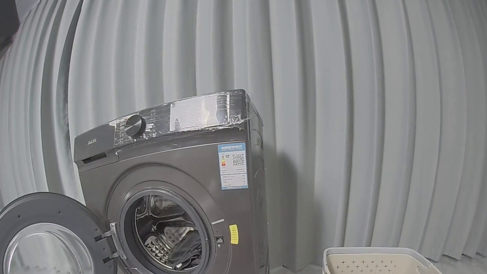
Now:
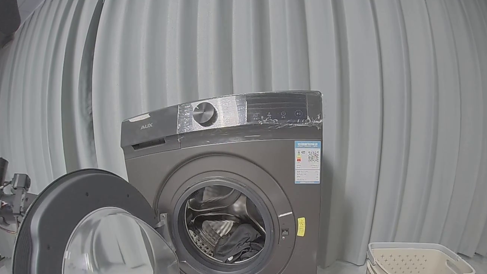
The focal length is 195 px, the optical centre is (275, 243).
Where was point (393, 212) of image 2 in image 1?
[367, 214]
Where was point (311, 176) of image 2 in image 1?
[238, 181]
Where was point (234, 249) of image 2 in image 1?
[183, 256]
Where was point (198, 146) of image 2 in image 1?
[133, 157]
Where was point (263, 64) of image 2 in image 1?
[223, 67]
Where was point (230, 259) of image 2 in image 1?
[179, 266]
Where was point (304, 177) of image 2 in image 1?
[231, 182]
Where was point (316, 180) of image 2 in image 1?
[243, 184]
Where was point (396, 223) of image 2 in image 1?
[371, 224]
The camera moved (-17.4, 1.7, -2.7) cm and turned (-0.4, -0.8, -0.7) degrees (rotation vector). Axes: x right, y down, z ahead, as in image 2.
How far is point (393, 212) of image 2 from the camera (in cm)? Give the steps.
Match in image 1: (367, 214)
Lens distortion: too large to triangulate
Depth by eye ~ 107.4 cm
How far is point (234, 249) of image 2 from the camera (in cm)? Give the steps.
Match in image 1: (183, 256)
Lens distortion: too large to triangulate
Depth by eye ~ 70.2 cm
